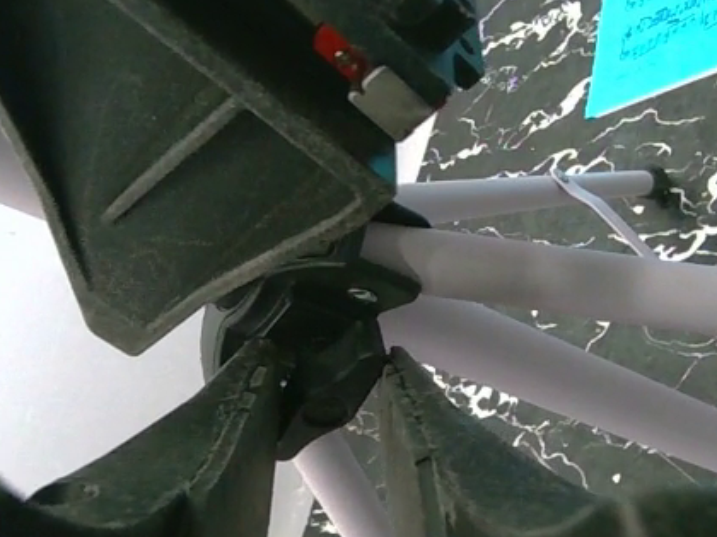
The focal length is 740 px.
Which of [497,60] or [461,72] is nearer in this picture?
[461,72]

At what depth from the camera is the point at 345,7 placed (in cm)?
8.1

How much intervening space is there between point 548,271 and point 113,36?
0.086 m

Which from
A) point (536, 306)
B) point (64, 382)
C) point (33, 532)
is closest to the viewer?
point (33, 532)

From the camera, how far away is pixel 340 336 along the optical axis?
140mm

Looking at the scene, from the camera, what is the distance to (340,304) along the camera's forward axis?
139 mm

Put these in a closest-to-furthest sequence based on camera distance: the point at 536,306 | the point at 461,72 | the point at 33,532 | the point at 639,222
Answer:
1. the point at 33,532
2. the point at 461,72
3. the point at 536,306
4. the point at 639,222

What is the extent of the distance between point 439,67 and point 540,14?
555 mm

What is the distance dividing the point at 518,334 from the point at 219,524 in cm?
12.3

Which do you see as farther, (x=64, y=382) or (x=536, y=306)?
(x=64, y=382)

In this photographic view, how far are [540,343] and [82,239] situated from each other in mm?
116

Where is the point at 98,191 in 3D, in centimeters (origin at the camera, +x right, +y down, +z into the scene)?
(-4.3, -1.3, 12.1)

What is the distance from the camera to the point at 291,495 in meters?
0.628

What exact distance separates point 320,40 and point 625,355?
35.7 cm

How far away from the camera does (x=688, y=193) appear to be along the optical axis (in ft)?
1.341

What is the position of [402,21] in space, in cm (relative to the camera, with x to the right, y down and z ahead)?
(0.5, -2.8, 8.2)

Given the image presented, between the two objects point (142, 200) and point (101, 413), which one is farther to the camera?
point (101, 413)

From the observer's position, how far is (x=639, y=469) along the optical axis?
14.70 inches

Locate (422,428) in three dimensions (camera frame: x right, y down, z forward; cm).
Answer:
(0.8, 2.1, 9.7)

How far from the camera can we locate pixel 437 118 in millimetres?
673

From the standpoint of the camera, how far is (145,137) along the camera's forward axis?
11.1cm

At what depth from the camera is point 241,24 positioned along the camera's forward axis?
0.089 metres
